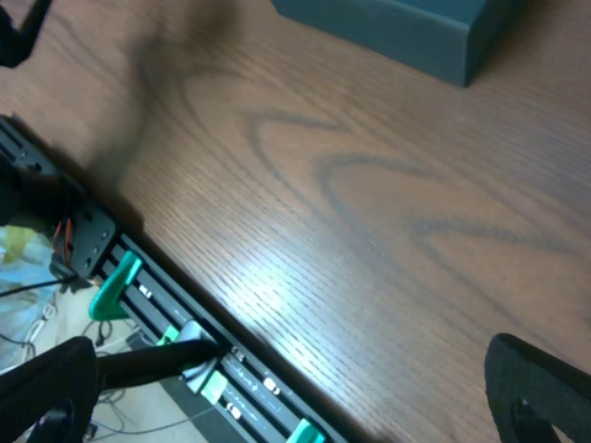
Can you tell how far the spot at (267, 372) is from the camera? -> ~334 millimeters
What's the 3D distance the spot at (112, 282) to the spot at (384, 54)? -> ~332 millimeters
Estimate how far from the lens the spot at (112, 282) is. -> ~385 millimeters
Say whether the spot at (319, 103) is located less than 900 millimeters from the camera that shot this. Return a boolean. -> true
the spot at (532, 400) vs the spot at (413, 127), which is further away -> the spot at (413, 127)
